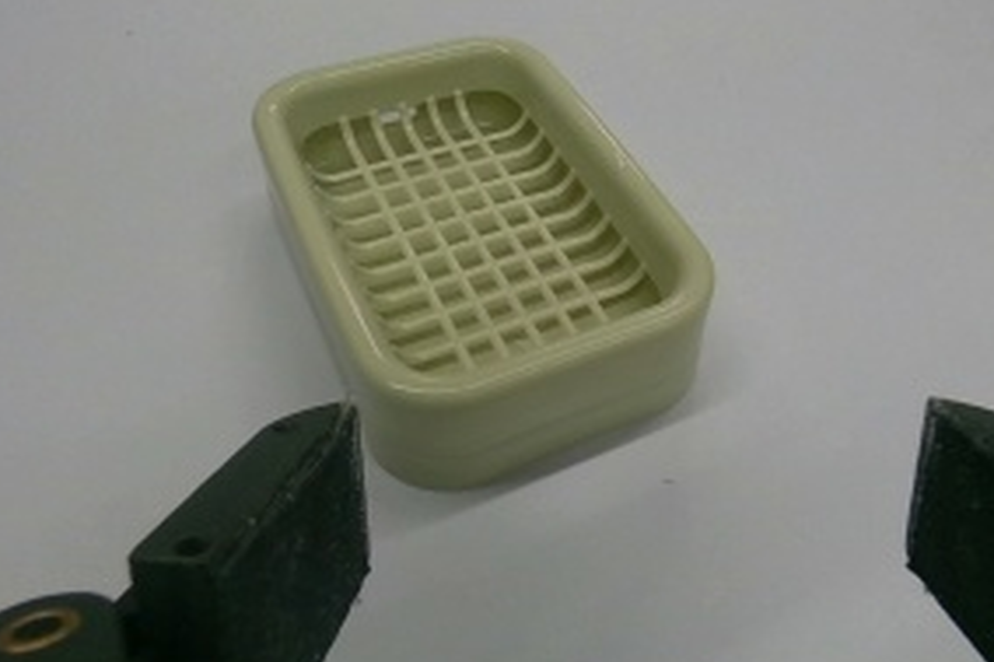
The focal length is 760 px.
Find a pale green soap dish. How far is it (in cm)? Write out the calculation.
Position in the image: (512, 271)
Endpoints: (315, 309), (646, 175)
Size in pixels = sqrt((646 - 315)^2 + (309 - 175)^2) = 357 px
True size ≈ 8.7 cm
Depth = focal length * true size / size in pixels = 760 * 8.7 / 357 = 18.5 cm
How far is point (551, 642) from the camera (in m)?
0.16
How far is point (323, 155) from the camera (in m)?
0.22
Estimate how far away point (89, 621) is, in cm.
6.3
